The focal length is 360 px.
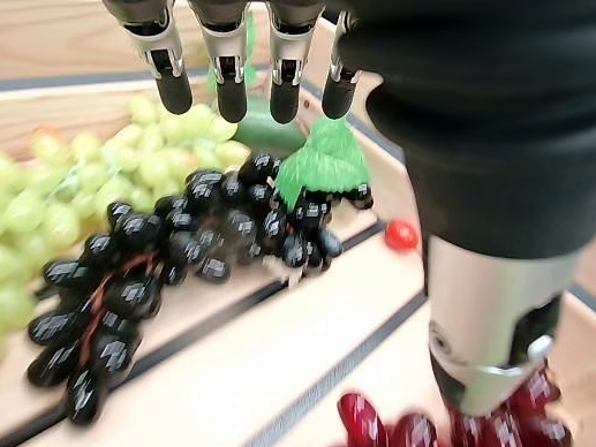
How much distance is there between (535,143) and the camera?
0.190 ft

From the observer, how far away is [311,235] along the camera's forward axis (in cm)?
29.8

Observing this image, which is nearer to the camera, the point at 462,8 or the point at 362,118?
the point at 462,8

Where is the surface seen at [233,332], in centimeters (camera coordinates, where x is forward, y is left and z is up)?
(25.1, 4.6, -7.7)

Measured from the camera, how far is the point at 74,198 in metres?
0.257

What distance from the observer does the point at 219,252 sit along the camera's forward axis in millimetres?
260

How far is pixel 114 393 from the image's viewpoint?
0.667ft

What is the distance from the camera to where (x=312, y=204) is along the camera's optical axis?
295 millimetres

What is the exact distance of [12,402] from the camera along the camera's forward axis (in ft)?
0.606

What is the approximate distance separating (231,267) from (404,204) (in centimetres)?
20.3

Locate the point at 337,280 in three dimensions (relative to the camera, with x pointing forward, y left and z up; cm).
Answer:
(31.7, -3.3, -5.0)

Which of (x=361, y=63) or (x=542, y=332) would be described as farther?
(x=542, y=332)

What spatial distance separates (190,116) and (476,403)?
1.035 feet

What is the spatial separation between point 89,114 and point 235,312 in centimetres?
22.0

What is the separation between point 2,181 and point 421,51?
0.284 metres

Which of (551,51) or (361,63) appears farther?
(361,63)

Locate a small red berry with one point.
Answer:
(401, 234)

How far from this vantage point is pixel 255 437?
213 mm
